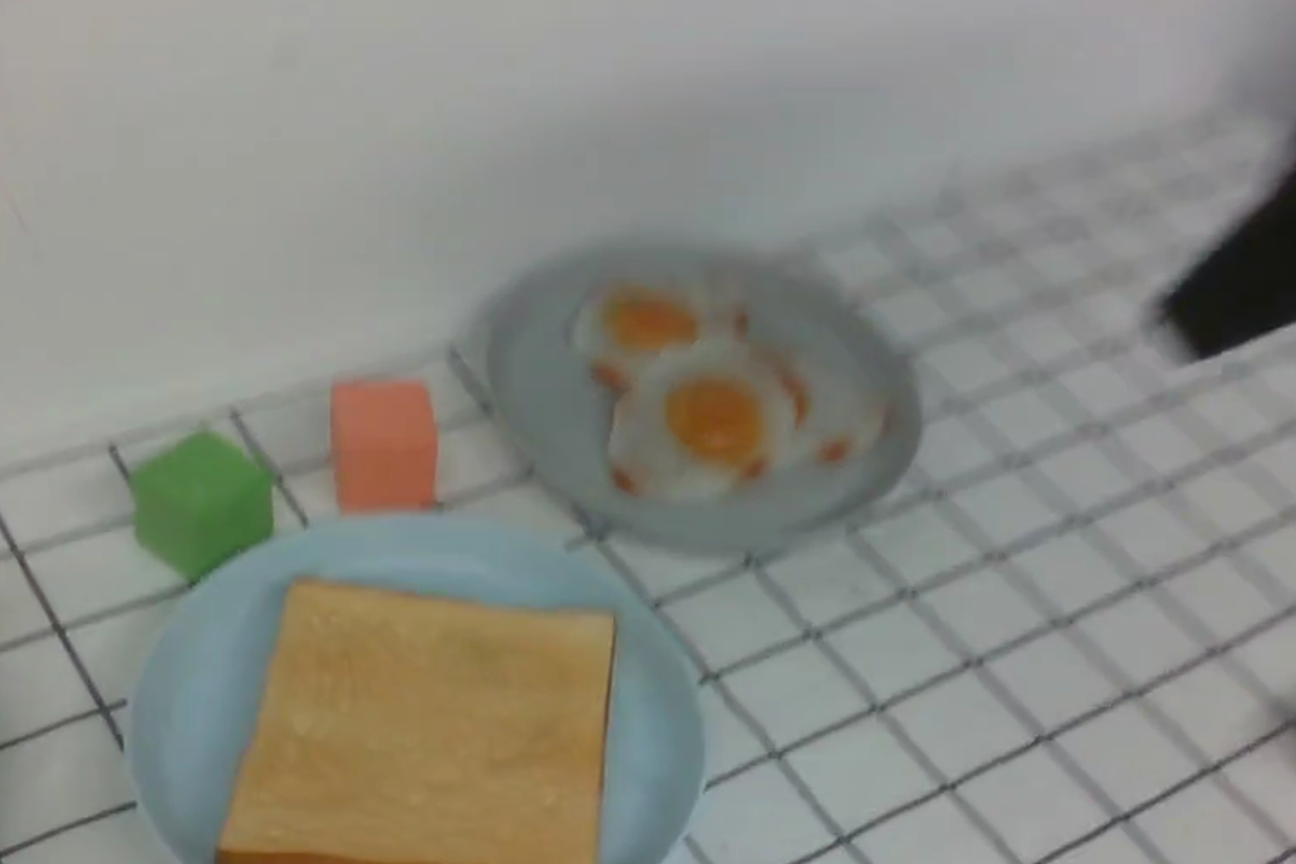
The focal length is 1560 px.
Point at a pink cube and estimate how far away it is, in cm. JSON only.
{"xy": [379, 408], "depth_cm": 58.7}
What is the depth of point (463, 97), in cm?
60.5
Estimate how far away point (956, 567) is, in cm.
65.8
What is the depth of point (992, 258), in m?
0.83
